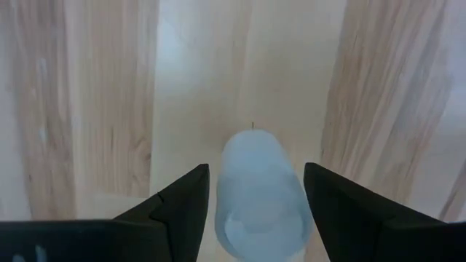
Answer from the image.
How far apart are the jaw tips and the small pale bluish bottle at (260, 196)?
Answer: Distance from the claw tips to the small pale bluish bottle at (260, 196) is estimated at 2.4 centimeters.
